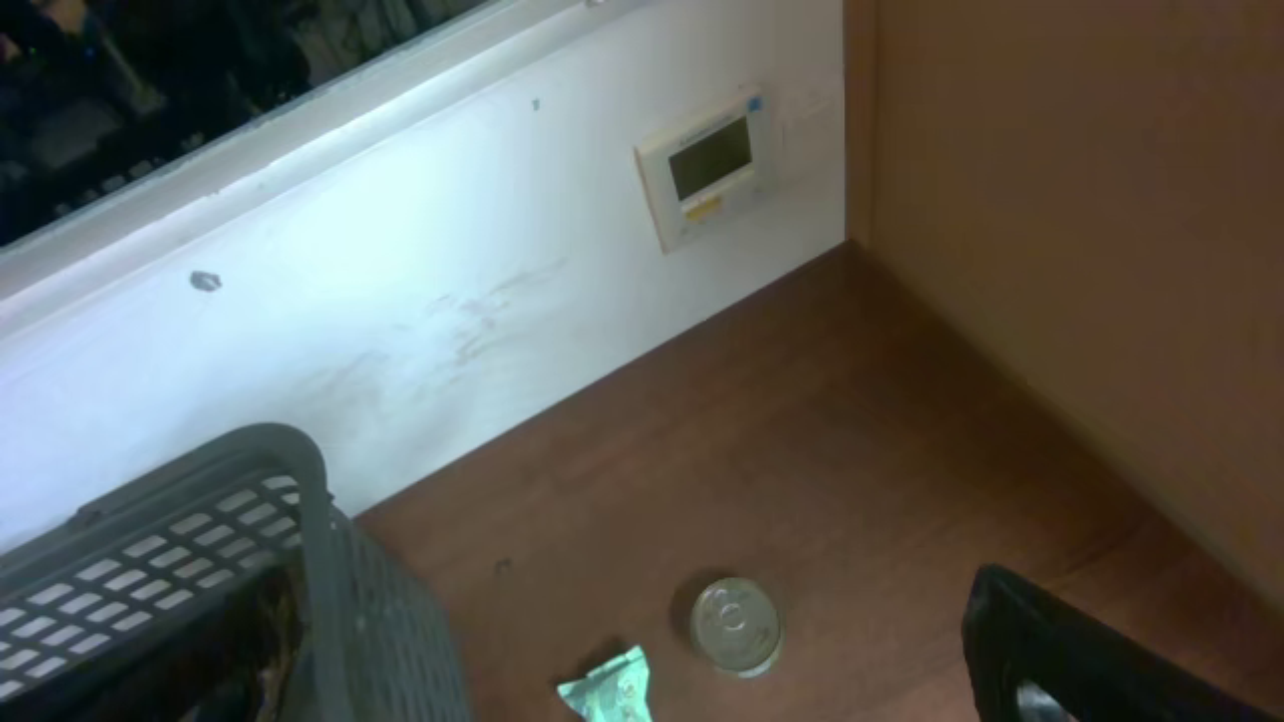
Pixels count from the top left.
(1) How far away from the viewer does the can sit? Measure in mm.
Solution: 533
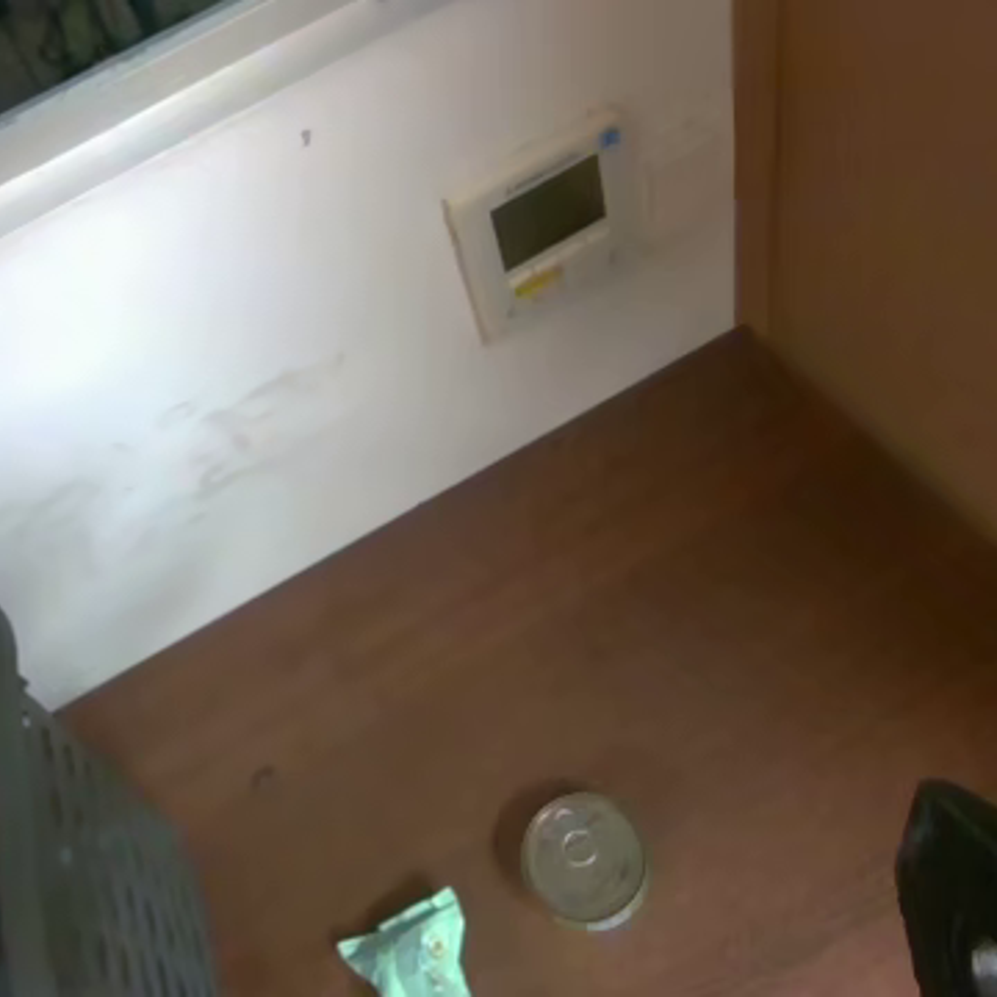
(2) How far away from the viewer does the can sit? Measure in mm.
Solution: 530
